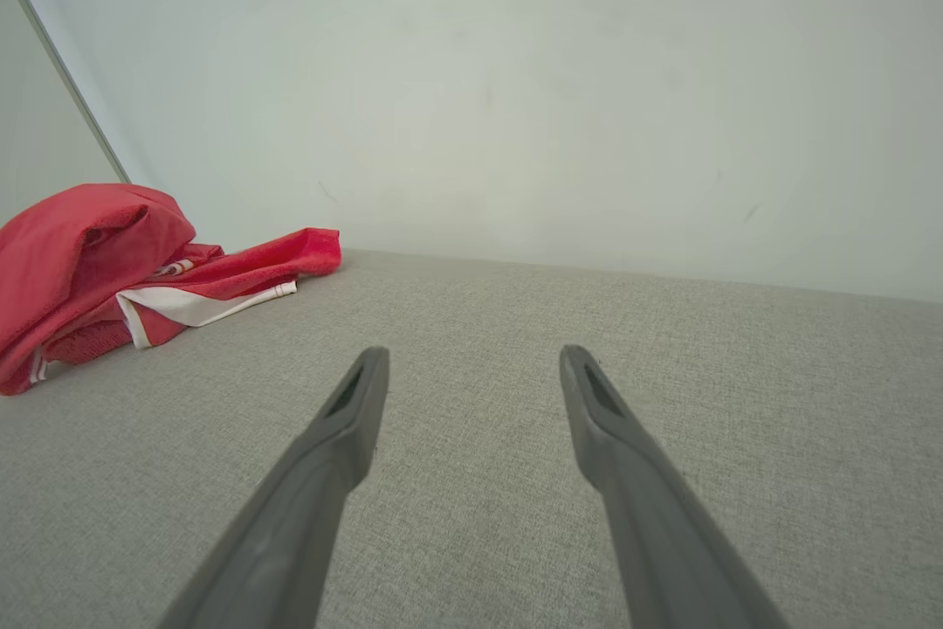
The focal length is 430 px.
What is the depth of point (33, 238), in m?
0.30
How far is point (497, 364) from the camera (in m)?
0.25
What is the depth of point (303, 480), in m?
0.07
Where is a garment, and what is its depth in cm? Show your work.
Pixel: (89, 280)
Endpoints: (93, 184), (149, 345)
Span in pixels = sqrt((149 - 93)^2 + (345 - 184)^2) = 170 px
True span ≈ 13.1 cm
Distance from the camera = focal length * true span / span in pixels = 430 * 13.1 / 170 = 33.1 cm
